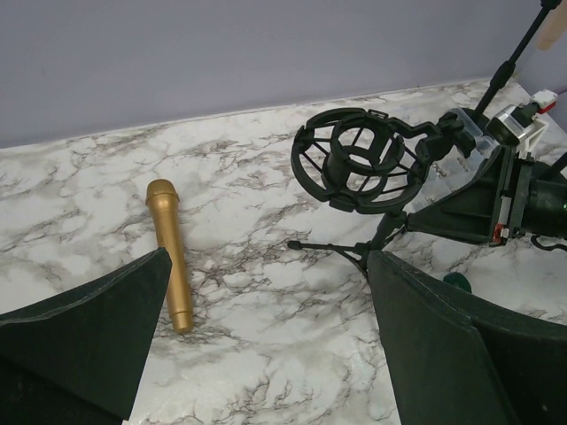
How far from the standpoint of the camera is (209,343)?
44.9cm

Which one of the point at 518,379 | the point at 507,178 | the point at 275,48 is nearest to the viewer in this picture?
the point at 518,379

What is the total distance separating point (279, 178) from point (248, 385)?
328mm

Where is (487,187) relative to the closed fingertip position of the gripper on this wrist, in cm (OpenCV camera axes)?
(21.6, -4.9, 20.8)

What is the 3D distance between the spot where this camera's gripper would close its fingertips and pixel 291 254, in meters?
0.378

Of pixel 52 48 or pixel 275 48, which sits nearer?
pixel 52 48

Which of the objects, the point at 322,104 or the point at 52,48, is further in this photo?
the point at 322,104

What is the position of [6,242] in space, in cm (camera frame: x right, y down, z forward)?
(-41.3, 3.8, 50.7)

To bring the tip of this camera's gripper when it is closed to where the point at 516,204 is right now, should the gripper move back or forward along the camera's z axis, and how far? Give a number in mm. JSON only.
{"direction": "forward", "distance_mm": 191}

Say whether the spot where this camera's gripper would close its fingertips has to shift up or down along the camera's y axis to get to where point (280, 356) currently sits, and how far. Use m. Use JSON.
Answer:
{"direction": "down", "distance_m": 0.162}

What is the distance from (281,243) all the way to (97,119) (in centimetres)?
40.2

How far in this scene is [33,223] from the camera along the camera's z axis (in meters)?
0.526

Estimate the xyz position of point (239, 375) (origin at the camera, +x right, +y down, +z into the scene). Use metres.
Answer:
(-0.058, 0.199, 0.431)

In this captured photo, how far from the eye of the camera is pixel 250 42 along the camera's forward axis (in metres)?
0.576

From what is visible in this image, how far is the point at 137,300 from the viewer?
0.382 ft

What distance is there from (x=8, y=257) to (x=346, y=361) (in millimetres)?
499

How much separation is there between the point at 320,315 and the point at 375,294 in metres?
0.354

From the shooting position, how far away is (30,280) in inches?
18.84

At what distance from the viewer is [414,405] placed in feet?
0.330

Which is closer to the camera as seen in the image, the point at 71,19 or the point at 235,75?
the point at 71,19

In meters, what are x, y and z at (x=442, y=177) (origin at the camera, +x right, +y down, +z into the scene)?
(0.280, -0.070, 0.618)

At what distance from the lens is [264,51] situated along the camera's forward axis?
599 millimetres

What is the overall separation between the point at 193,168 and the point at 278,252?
21.7 centimetres

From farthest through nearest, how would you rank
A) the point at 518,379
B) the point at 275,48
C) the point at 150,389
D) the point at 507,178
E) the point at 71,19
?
the point at 275,48 > the point at 71,19 > the point at 150,389 > the point at 507,178 > the point at 518,379

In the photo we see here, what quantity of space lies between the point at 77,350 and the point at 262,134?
605mm

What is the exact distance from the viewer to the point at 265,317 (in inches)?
18.59

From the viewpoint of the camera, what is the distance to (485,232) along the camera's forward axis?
1.183 feet
